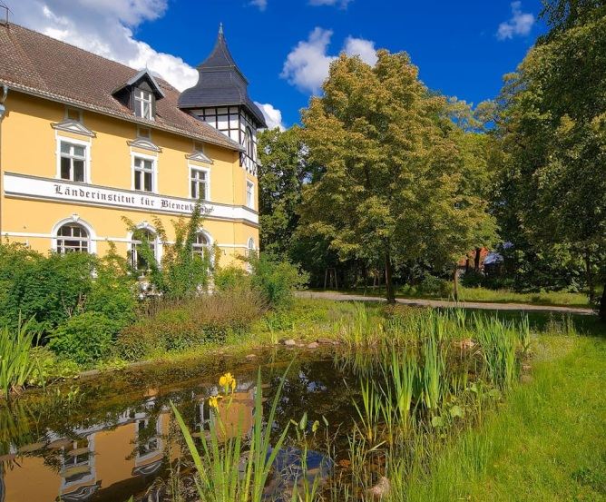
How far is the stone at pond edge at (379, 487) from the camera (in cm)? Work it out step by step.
Opposite edges: (389, 479), (372, 498)
Real size ≈ 21.1 cm
Apparent size = √((389 − 372)² + (498 − 479)²) = 25 px
Focal length ≈ 440 px
Depth = focal length × real size / apparent size = 440 × 21.1 / 25 = 371.4 cm
